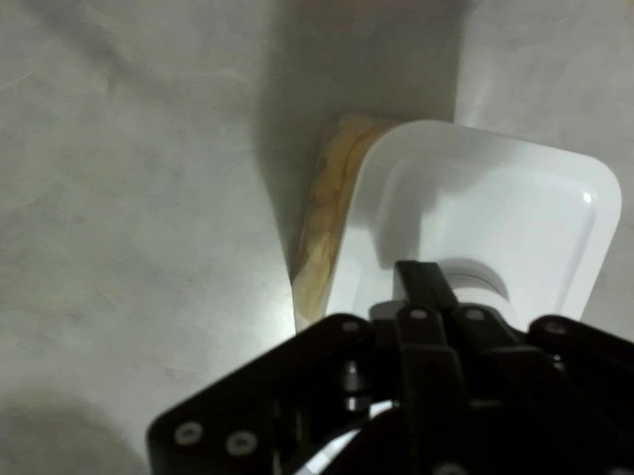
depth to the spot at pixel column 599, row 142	34.5 centimetres
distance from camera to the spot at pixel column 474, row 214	18.0 centimetres
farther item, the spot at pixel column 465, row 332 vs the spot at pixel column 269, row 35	The spot at pixel column 269, row 35
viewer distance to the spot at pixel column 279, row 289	36.1 centimetres
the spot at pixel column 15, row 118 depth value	30.9 centimetres
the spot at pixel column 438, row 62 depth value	31.8 centimetres
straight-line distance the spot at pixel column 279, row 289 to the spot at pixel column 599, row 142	25.7 centimetres
